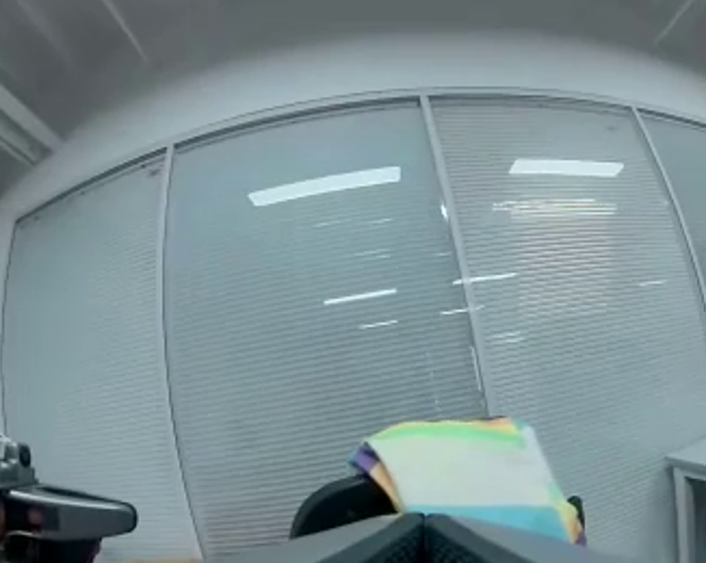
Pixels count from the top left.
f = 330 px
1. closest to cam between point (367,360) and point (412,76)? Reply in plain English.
Of point (367,360) and point (412,76), nearest the camera position is point (367,360).
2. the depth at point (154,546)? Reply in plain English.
Point (154,546) lies at roughly 0.907 m from the camera.
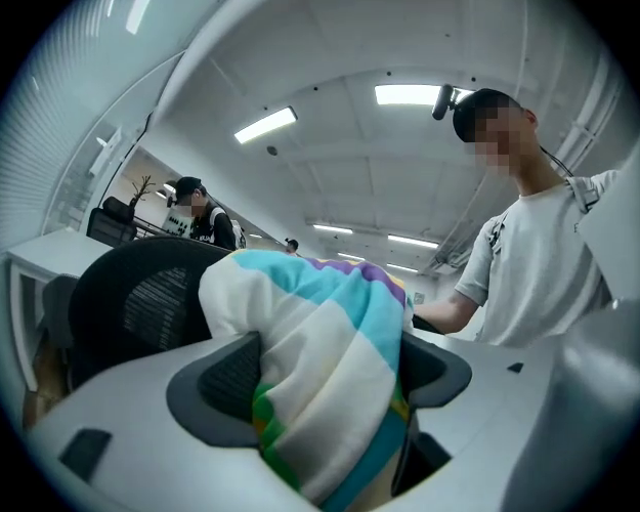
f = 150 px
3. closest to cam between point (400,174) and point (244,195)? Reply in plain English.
Of point (400,174) and point (244,195), nearest the camera position is point (400,174).
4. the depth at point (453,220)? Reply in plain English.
Point (453,220) lies at roughly 3.113 m from the camera.
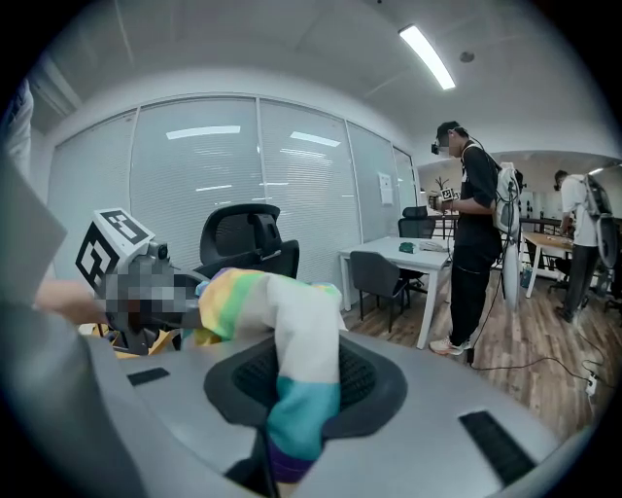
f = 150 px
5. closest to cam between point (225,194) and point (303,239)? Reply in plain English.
Of point (225,194) and point (303,239), nearest the camera position is point (225,194).
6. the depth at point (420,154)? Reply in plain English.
Point (420,154) lies at roughly 2.328 m from the camera.
